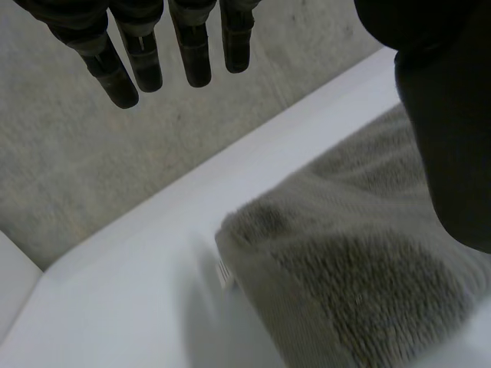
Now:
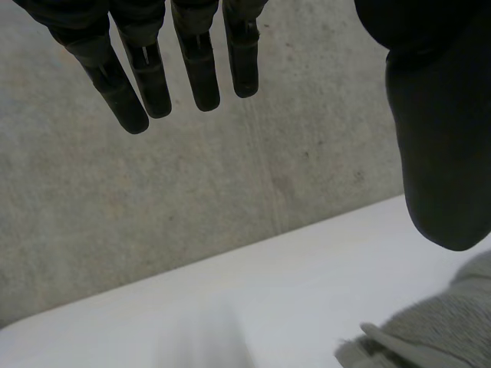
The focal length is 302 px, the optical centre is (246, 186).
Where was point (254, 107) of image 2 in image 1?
out of view
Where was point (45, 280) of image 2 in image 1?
[75, 210]
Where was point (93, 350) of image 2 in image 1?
[161, 235]
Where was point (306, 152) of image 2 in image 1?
[292, 16]
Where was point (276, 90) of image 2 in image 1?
out of view
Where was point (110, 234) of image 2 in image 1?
[123, 148]
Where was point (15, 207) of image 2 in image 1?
[14, 143]
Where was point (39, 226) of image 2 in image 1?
[48, 157]
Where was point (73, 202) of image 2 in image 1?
[73, 122]
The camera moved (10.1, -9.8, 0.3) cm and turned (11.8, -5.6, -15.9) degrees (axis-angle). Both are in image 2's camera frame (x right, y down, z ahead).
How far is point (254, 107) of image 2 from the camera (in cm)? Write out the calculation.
Same point in image 1: out of view, so can't triangulate
Depth by eye ≈ 61.2 cm
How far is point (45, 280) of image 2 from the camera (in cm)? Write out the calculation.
Same point in image 1: (75, 210)
Lens distortion: small
Corrected for the turn = (75, 210) rotated by (-11.8, 5.6, 15.9) degrees = (100, 228)
Disparity in x = 100 − 45 = 55 px
Pixels from centre = 100 − 246 = -146 px
Depth = (focal length × move right − pixels from centre × move ahead) / disparity = (302 × 10.1 − (-146) × 0.3) / 55 = (3050.2 − (-43.8)) / 55 = 3094 / 55 = 56.3 cm
